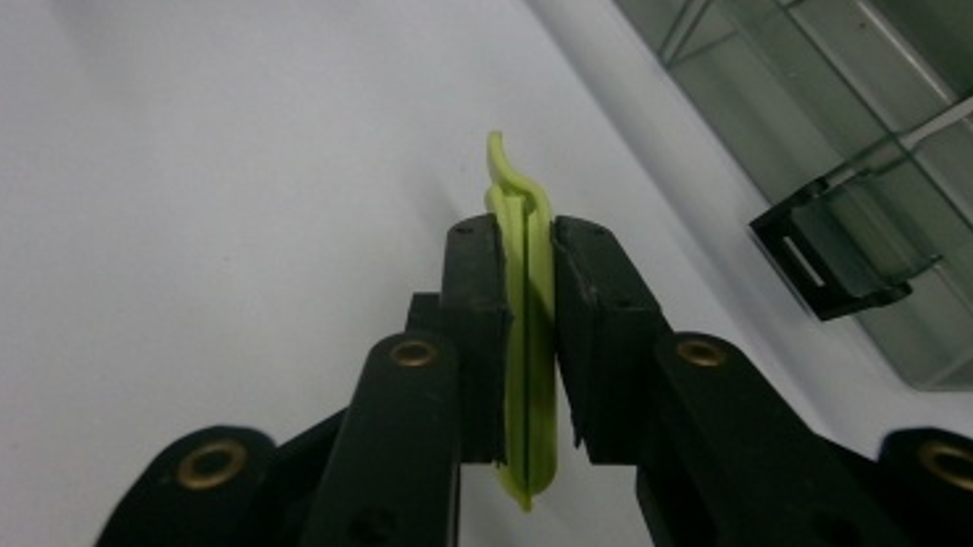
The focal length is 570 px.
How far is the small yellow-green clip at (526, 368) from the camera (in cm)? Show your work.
Physical size ≈ 4.9 cm
Opposite edges: (517, 171), (533, 496)
Apparent size = √((533 − 517)² + (496 − 171)²) = 325 px
Distance from the camera = focal length × physical size / apparent size = 570 × 4.9 / 325 = 8.6 cm
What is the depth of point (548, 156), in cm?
14.1
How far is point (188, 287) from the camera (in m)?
0.128
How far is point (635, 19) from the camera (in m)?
0.150
